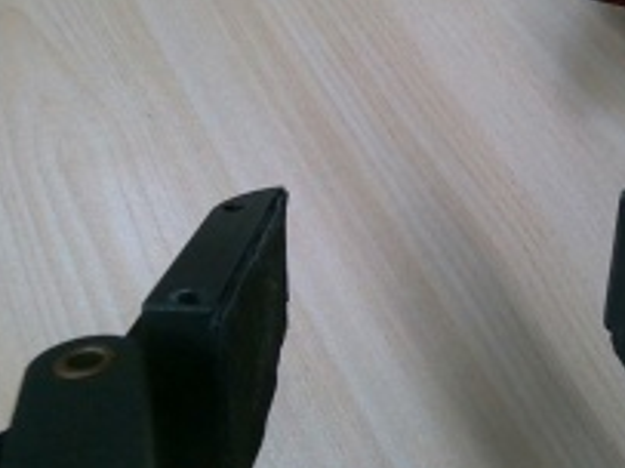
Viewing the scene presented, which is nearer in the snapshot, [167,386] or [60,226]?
[167,386]

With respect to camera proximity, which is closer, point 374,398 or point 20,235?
point 374,398

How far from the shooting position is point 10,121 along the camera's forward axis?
0.197 m

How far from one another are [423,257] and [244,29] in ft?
0.265

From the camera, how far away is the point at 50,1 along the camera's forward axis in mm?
204

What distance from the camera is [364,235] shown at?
0.161 meters

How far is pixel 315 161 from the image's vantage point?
0.554ft

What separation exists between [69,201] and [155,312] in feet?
0.411

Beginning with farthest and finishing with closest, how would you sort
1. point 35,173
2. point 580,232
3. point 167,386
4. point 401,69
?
point 35,173, point 401,69, point 580,232, point 167,386

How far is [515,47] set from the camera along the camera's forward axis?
161mm

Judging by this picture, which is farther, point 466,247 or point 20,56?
point 20,56

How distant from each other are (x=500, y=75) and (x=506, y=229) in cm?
3.9

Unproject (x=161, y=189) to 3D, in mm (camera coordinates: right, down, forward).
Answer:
(-39, -12, 179)

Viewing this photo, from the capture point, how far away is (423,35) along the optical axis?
16.8 cm

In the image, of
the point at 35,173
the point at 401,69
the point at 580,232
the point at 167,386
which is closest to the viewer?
the point at 167,386

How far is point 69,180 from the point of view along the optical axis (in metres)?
0.187

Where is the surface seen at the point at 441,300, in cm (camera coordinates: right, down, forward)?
(3.0, 1.5, 15.3)

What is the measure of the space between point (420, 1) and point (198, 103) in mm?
65

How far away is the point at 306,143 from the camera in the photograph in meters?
0.171

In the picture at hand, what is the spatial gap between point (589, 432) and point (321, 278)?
68 millimetres

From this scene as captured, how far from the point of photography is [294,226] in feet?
0.547

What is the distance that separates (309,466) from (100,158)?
0.319 feet

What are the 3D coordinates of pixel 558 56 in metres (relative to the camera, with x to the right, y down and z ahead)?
(0.061, -0.044, 0.157)
